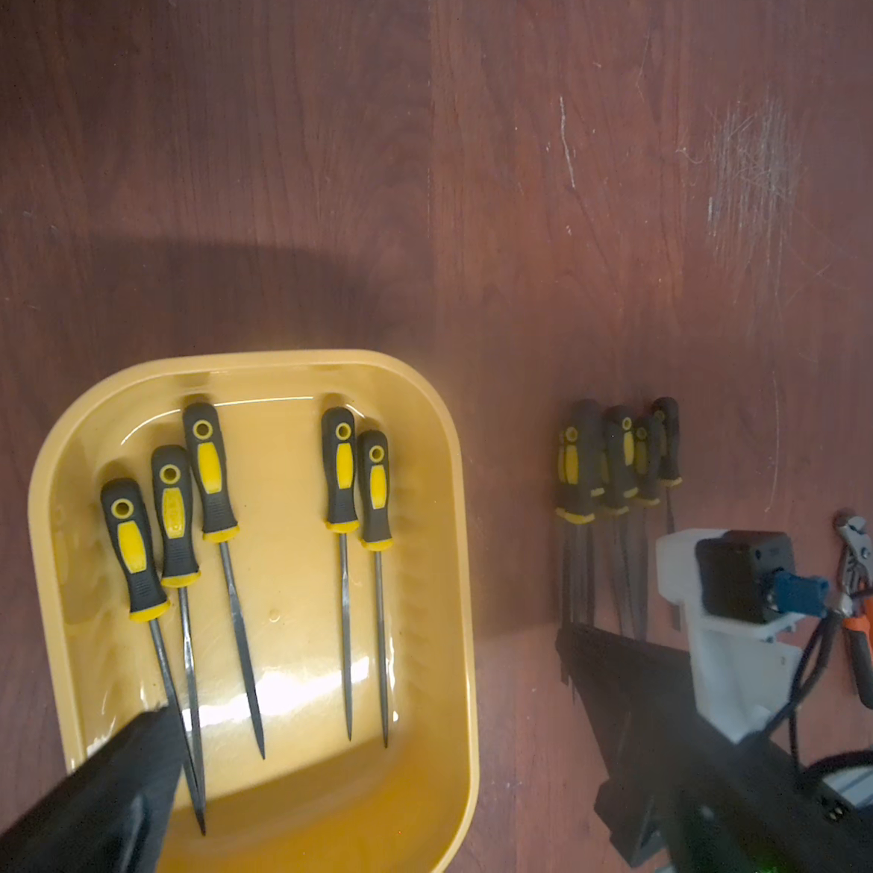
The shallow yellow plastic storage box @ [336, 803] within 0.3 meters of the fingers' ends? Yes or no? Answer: yes
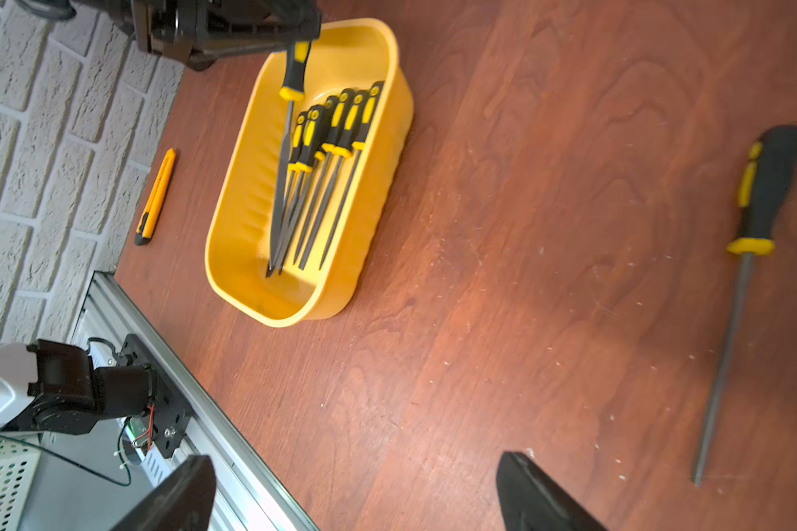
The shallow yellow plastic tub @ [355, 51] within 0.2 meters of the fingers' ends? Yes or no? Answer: no
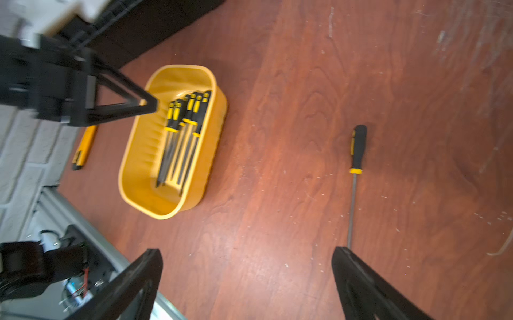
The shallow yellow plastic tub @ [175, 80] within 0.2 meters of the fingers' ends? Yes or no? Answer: no
